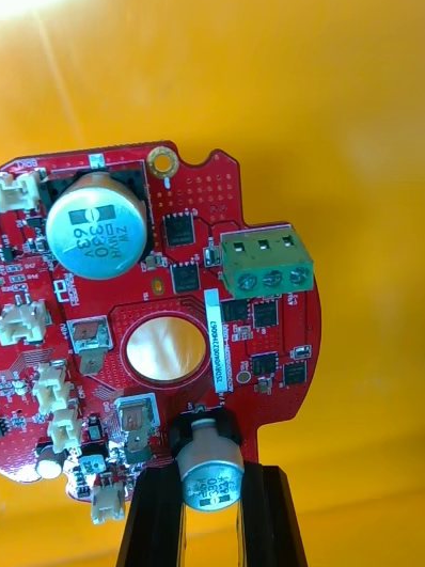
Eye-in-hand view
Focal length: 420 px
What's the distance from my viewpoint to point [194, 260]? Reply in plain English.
The camera is separated from point [194, 260] by 9.1 centimetres.
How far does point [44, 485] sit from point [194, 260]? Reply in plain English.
Measured point to point, point [194, 260] and point [44, 485] are 13.9 centimetres apart.
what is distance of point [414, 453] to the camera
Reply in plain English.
From the lens, point [414, 453] is about 17.8 centimetres away.
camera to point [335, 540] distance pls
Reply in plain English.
The image puts point [335, 540] at a depth of 18.6 centimetres.
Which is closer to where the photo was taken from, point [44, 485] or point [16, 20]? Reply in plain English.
Weighing point [44, 485] against point [16, 20] for camera distance, the nearer is point [16, 20].
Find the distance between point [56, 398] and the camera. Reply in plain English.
The depth of point [56, 398] is 9.7 centimetres.
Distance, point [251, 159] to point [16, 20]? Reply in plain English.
Measured point to point, point [251, 159] and point [16, 20] are 6.4 centimetres apart.
